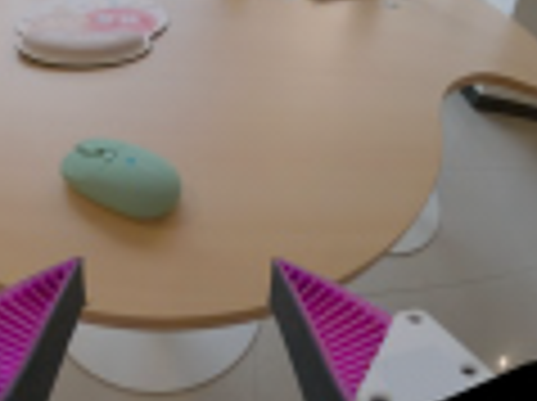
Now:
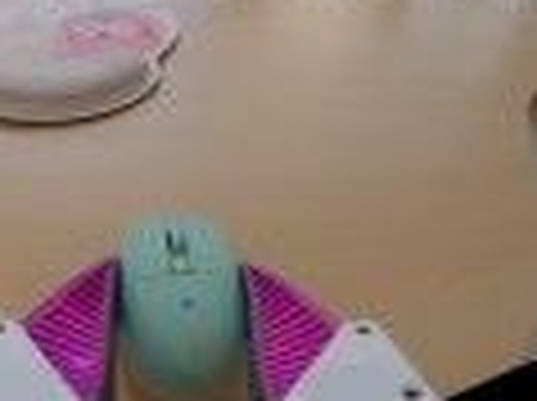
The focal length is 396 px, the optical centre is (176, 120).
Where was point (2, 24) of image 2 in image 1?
[44, 13]
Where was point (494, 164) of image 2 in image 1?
[393, 112]
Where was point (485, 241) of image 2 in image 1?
[370, 152]
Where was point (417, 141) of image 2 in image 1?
[326, 92]
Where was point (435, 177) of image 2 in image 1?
[334, 112]
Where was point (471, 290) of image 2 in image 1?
[350, 175]
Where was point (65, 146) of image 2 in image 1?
[87, 79]
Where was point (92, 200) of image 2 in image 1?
[102, 104]
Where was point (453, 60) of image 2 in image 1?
[382, 49]
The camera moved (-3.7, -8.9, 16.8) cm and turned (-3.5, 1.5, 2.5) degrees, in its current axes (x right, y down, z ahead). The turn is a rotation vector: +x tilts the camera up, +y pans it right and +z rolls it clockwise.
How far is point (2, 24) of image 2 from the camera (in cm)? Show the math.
Match in image 1: (44, 13)
Lens distortion: too large to triangulate
Depth by eye ≈ 39.9 cm
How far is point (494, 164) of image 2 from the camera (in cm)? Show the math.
Match in image 1: (393, 112)
Lens distortion: too large to triangulate
Depth by eye ≈ 27.3 cm
